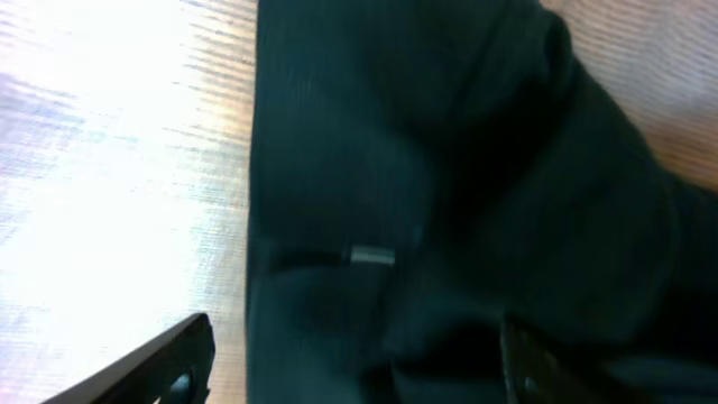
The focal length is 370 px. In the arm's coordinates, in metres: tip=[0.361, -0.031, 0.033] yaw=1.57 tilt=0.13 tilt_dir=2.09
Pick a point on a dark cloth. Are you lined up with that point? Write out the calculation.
Dark cloth: pixel (450, 152)
Going straight down, the gripper lands at: (344, 249)
Gap right in the image ≈ 0.037 m
Gap up in the image ≈ 0.036 m
Image right, in the arm's axes = (cos(yaw), sin(yaw)) = (cos(1.57), sin(1.57)) = (0.001, 1.000)
Image up, in the arm's axes = (-sin(yaw), cos(yaw)) = (-1.000, 0.001)
Move = gap right × image right + gap up × image up = 0.037 × (0.001, 1.000) + 0.036 × (-1.000, 0.001) = (-0.036, 0.037) m
Goal = tip + move = (0.361, -0.031) + (-0.036, 0.037) = (0.325, 0.006) m
Length of the move = √((-0.036)² + 0.037²) = 0.052 m
Lined up (within 0.02 m)? 0.052 ≥ 0.02, so no
